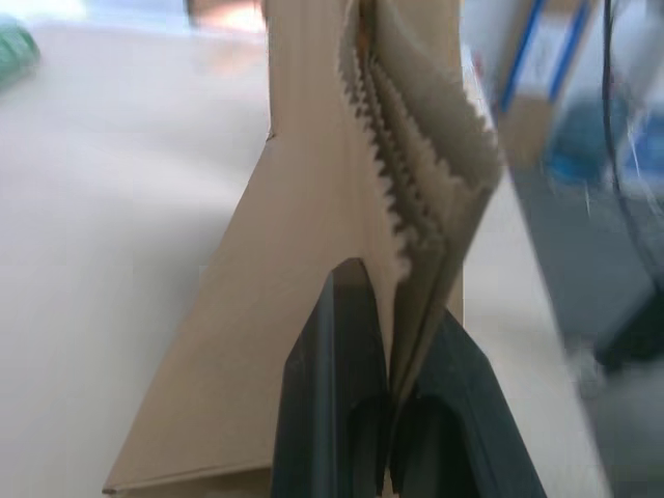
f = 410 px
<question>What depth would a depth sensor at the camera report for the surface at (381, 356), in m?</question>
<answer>0.065</answer>
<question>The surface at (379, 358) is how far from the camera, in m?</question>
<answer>0.064</answer>
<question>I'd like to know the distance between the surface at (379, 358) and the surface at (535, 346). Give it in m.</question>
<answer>0.185</answer>
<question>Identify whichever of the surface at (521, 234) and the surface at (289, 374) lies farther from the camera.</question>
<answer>surface at (521, 234)</answer>
